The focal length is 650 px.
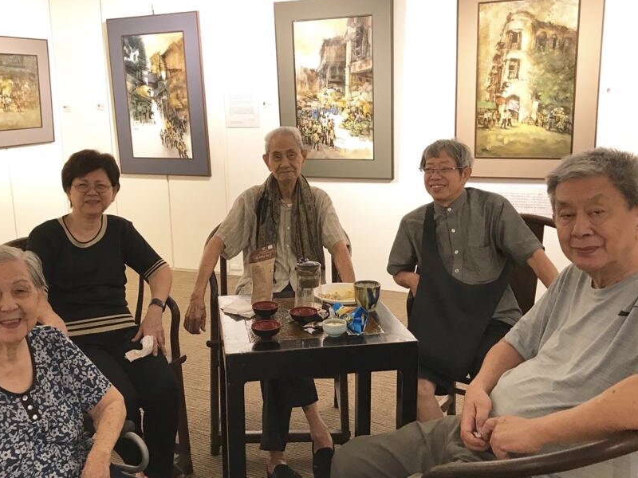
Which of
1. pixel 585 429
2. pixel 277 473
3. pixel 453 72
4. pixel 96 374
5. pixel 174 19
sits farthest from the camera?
pixel 174 19

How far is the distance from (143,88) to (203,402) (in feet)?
10.6

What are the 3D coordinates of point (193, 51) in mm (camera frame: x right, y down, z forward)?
(-1009, -1506, 5204)

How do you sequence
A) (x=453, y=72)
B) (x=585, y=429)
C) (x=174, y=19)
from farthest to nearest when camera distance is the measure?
(x=174, y=19) → (x=453, y=72) → (x=585, y=429)

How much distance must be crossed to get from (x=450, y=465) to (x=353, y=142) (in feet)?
12.0

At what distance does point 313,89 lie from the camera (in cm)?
481

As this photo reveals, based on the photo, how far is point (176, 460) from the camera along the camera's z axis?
8.65ft

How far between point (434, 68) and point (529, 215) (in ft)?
6.87

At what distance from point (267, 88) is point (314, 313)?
11.0 feet

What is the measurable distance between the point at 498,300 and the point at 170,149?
3785 millimetres

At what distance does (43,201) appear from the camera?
581 centimetres

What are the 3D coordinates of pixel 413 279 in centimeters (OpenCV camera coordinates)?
(36, 16, 252)

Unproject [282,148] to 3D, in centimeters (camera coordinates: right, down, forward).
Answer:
(-15, -36, 262)

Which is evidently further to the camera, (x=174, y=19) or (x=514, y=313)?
(x=174, y=19)

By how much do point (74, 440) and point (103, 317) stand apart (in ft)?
2.91

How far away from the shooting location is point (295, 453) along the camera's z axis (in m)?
2.73

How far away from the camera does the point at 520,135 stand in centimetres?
428

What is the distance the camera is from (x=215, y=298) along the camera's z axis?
8.57ft

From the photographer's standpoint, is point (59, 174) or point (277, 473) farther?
point (59, 174)

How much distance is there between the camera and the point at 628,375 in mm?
1371

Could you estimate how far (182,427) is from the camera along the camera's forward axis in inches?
100

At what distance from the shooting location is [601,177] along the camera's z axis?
1484mm

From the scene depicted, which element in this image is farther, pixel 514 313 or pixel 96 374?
pixel 514 313
